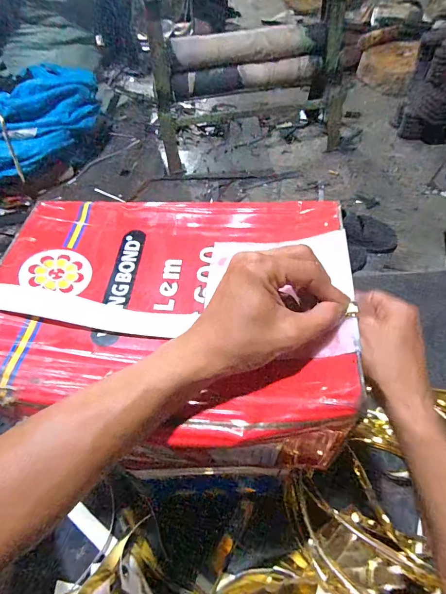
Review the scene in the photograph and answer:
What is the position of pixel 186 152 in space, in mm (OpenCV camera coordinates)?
(-135, -530, 1275)

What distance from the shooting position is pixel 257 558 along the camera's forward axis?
0.574 meters

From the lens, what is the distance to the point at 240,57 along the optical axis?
1054mm

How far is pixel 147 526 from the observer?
0.590 metres

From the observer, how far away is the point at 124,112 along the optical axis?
1430 millimetres

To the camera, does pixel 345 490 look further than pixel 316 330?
Yes

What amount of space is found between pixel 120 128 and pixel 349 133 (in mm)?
877

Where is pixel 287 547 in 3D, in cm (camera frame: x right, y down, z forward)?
(10.9, 42.3, 58.6)

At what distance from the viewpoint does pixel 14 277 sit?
0.347 metres

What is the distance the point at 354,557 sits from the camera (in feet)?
1.873

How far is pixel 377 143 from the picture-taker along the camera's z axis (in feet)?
4.007

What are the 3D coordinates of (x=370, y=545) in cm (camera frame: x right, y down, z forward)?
(24.3, 40.9, 57.1)

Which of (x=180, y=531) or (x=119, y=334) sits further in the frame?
(x=180, y=531)

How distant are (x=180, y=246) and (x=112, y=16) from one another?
1.528m

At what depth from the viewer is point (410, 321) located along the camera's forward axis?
0.307 meters

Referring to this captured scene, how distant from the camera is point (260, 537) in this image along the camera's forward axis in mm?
587

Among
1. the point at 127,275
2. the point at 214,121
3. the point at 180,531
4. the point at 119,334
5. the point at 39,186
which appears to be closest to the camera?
the point at 119,334

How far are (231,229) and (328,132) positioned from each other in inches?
41.81

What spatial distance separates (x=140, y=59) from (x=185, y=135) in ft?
1.899

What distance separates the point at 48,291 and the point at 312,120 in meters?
1.274

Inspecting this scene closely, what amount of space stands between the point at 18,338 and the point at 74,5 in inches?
59.05

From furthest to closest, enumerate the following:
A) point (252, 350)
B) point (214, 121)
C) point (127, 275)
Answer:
point (214, 121) → point (127, 275) → point (252, 350)

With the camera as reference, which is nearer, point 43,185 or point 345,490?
point 345,490
